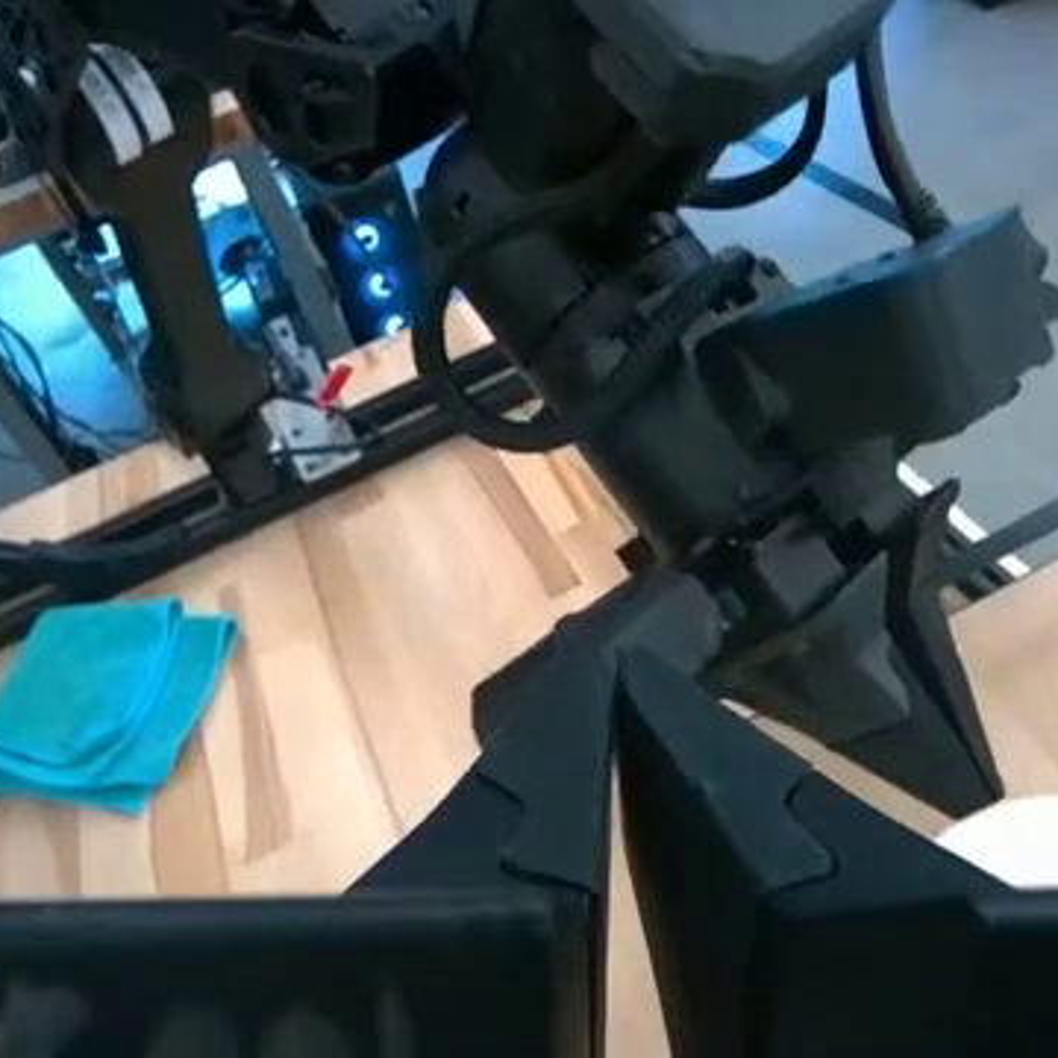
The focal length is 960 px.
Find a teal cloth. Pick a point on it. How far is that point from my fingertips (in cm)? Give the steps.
Where the fingertips would meet: at (633, 689), depth ≈ 10.9 cm
Teal cloth: at (89, 718), depth ≈ 63.1 cm
Ahead = object depth - fingertip depth = 63.1 - 10.9 = 52.2 cm
Right of the fingertips ≈ -30.9 cm
Down from the fingertips ≈ 10.9 cm
Total distance = sqrt(ahead^2 + right^2 + down^2) = sqrt(52.2^2 + (-30.9)^2 + 10.9^2) = 61.6 cm
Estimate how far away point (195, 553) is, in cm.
74.6
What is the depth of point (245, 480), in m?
0.740
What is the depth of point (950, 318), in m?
0.180
